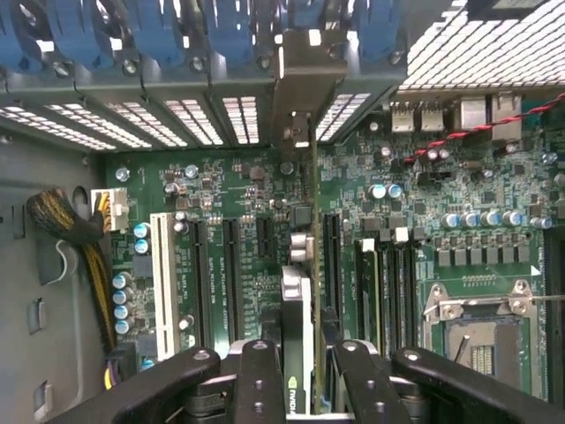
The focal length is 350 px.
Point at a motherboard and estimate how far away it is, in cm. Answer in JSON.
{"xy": [430, 242], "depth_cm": 22.2}
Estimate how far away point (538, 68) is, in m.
0.161
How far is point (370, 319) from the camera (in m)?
0.216
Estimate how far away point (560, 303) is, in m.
0.225
